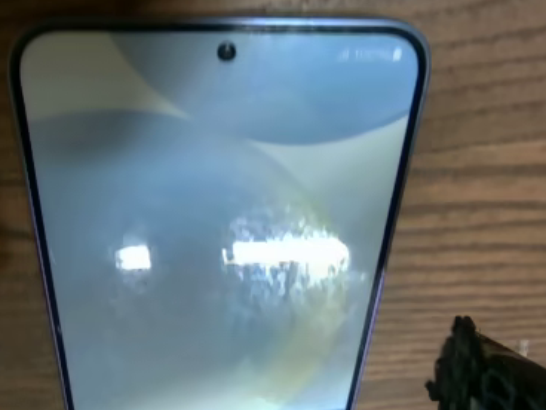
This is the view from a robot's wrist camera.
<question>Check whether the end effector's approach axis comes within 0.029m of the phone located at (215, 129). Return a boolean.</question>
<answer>false</answer>
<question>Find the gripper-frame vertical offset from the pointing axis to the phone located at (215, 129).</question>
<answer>0.041m up</answer>
